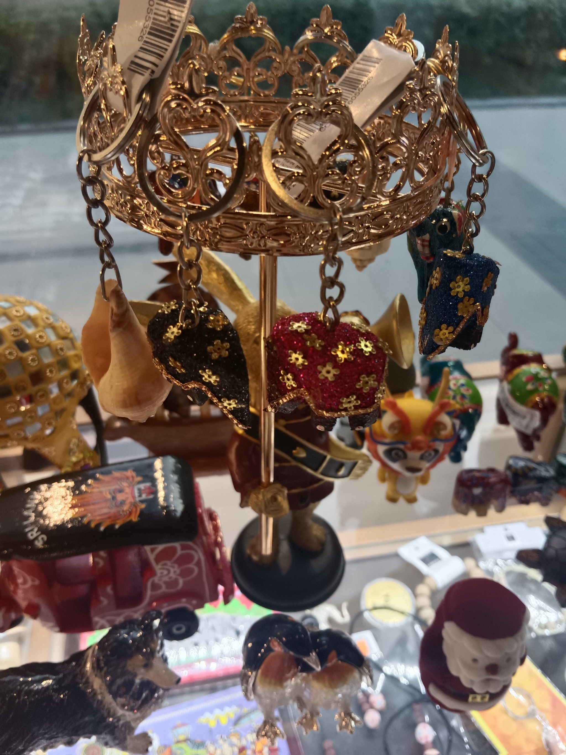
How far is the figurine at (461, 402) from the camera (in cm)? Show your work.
Endpoints: (422, 356), (461, 459)
Real size ~ 8.9 cm
Size in pixels = sqrt((461 - 422)**2 + (459 - 356)**2) = 110 px
Focal length ~ 570 px
Depth = focal length * real size / size in pixels = 570 * 8.9 / 110 = 46.1 cm
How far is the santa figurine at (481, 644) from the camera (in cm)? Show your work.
Endpoints: (478, 577), (478, 710)
Real size ~ 7.1 cm
Size in pixels = 710 - 577 = 133 px
Depth = focal length * real size / size in pixels = 570 * 7.1 / 133 = 30.4 cm
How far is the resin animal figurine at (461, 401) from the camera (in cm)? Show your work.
Endpoints: (421, 356), (461, 460)
Real size ~ 8.9 cm
Size in pixels = sqrt((461 - 421)**2 + (460 - 356)**2) = 111 px
Depth = focal length * real size / size in pixels = 570 * 8.9 / 111 = 45.7 cm
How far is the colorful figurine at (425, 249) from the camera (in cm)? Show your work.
Endpoints: (458, 202), (421, 303)
Real size ~ 4.7 cm
Size in pixels = sqrt((458 - 421)**2 + (303 - 202)**2) = 108 px
Depth = focal length * real size / size in pixels = 570 * 4.7 / 108 = 24.8 cm
